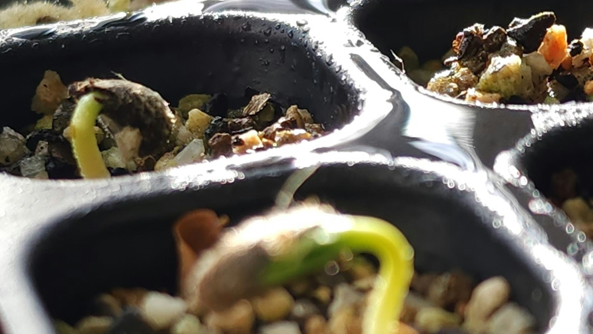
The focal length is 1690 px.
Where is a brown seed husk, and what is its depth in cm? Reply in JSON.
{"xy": [132, 109], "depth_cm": 12.0}
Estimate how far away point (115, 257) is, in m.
0.112
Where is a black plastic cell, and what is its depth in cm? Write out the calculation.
Location: (339, 185)
Endpoints: (41, 246), (500, 232)
Apparent size = √((500 - 41)² + (246 - 232)²) = 459 px
True size ≈ 3.1 cm
Distance = focal length × true size / apparent size = 1690 × 3.1 / 459 = 11.4 cm
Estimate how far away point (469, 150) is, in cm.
11.6
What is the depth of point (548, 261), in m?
0.105
